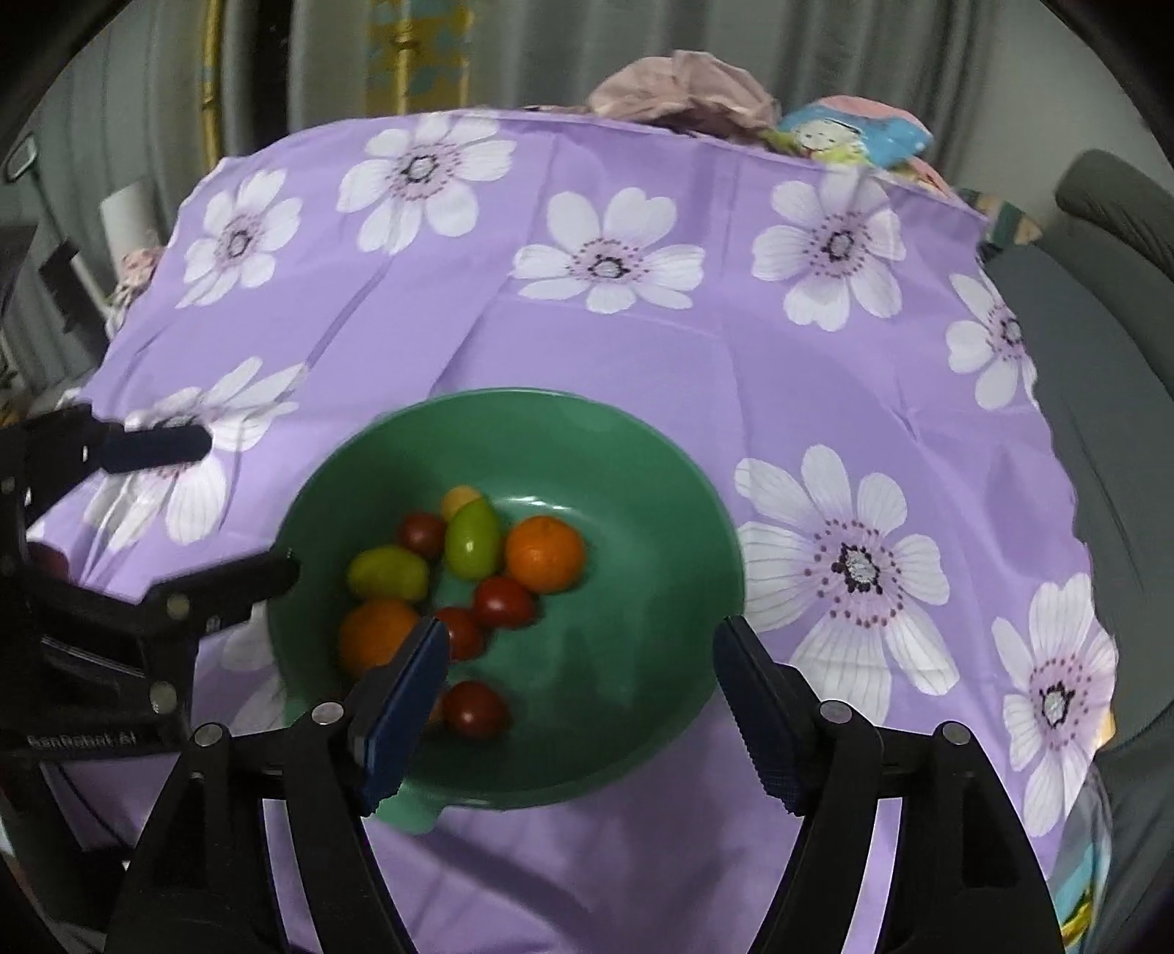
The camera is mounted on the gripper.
2 in wide hole, the red fruit seen at (503, 604) pass or not
Format: JSON
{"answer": true}
How far does the camera sit from the green bowl (inches)? Format: JSON
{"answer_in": 7.7}
The purple flowered cloth and the red fruit seen at (503, 604): which of them is farther from the lens? Format: JSON
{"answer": "purple flowered cloth"}
